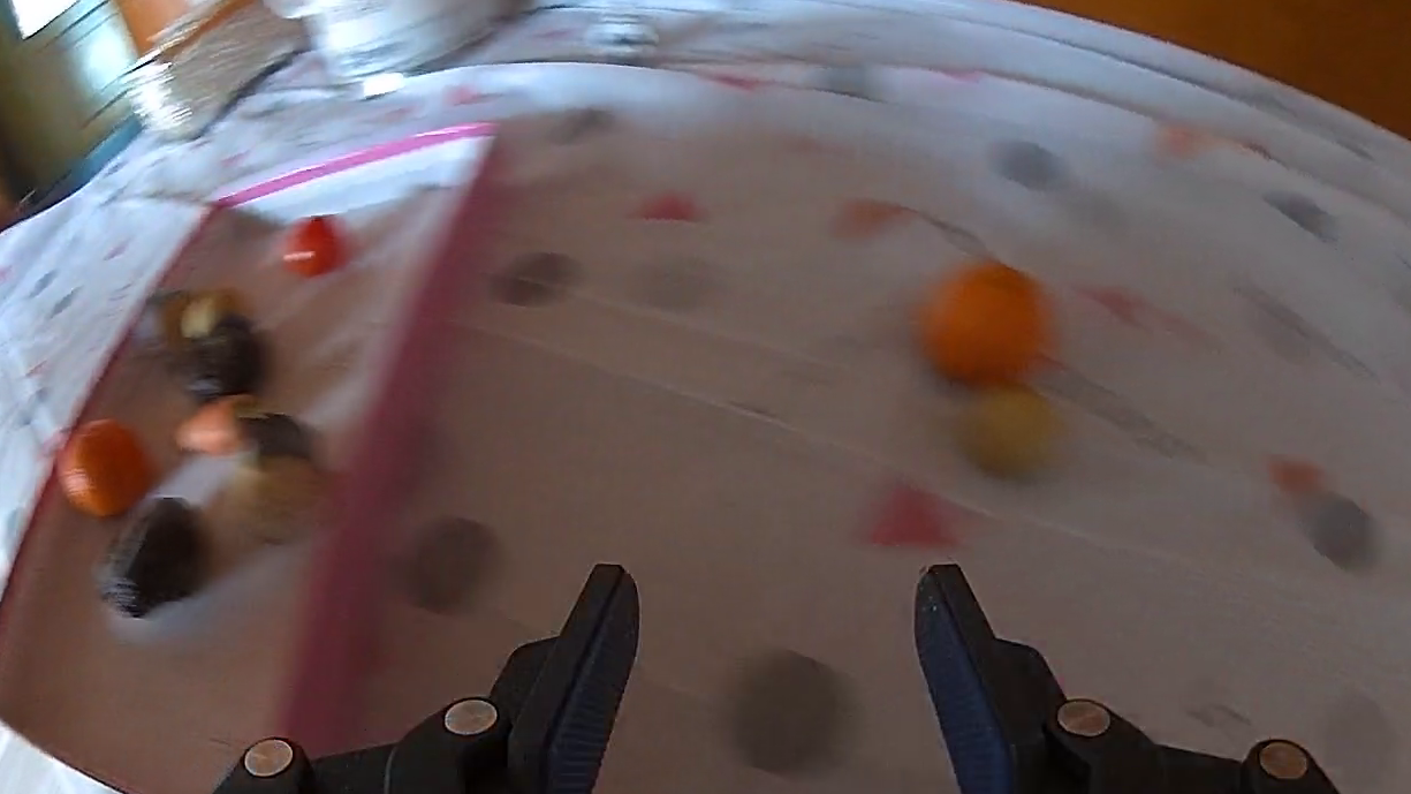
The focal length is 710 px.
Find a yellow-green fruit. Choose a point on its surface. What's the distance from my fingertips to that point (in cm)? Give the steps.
Where the fingertips would meet: at (780, 588), depth: about 12.9 cm
Yellow-green fruit: at (1010, 432), depth: about 18.8 cm
Forward = object depth - fingertip depth = 18.8 - 12.9 = 5.9 cm
Right of the fingertips: about 6.4 cm
Down from the fingertips: about -2.5 cm
Straight-line distance = sqrt(forward^2 + right^2 + down^2) = sqrt(5.9^2 + 6.4^2 + (-2.5)^2) = 9.1 cm
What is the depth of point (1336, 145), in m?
0.293
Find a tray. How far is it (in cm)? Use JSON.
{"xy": [394, 384], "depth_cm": 19.4}
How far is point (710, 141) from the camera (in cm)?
31.2
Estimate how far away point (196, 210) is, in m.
0.346
